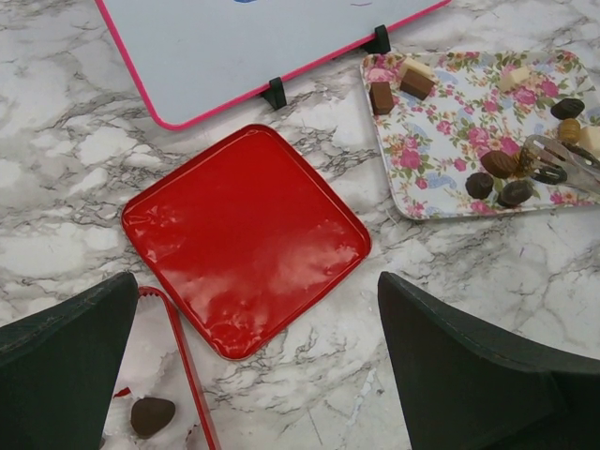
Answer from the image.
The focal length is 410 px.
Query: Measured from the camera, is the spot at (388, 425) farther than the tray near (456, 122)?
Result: No
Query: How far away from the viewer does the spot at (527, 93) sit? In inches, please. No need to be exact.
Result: 20 in
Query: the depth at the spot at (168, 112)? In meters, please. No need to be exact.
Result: 0.39 m
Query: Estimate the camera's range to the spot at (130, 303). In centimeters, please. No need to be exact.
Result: 14 cm
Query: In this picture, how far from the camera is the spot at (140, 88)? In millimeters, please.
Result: 371 mm
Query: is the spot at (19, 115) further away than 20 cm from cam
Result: Yes
